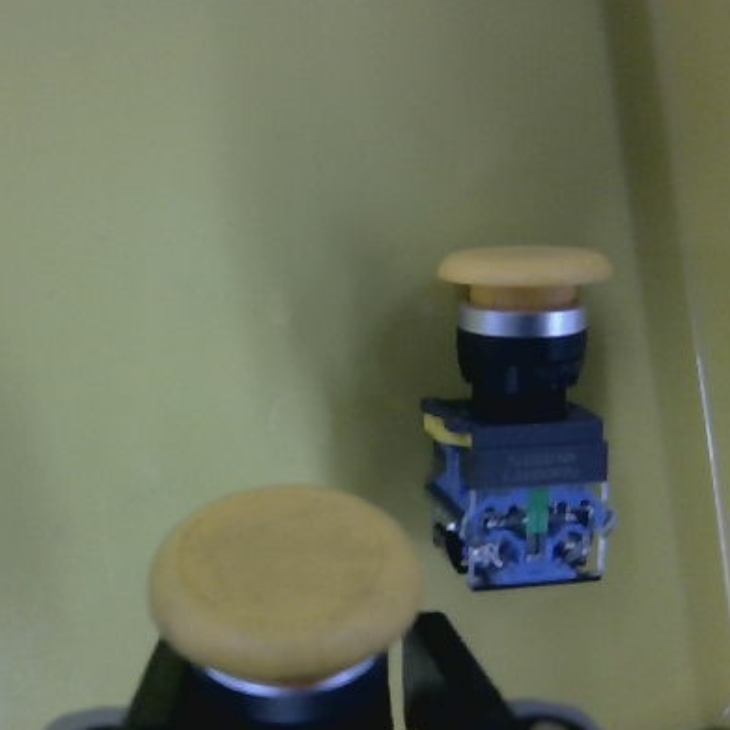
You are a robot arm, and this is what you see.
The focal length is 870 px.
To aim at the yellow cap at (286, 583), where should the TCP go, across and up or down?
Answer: 0.5 cm to the left / 2.8 cm up
